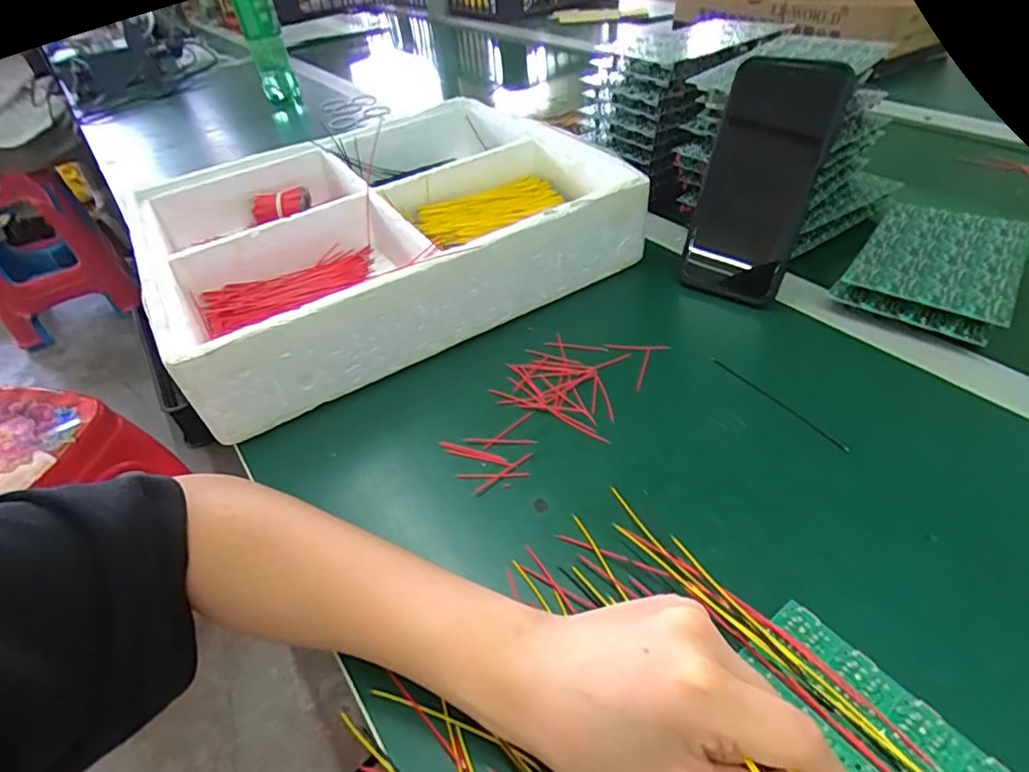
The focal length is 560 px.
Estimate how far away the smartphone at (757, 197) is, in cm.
41.9
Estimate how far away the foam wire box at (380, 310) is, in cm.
51.6
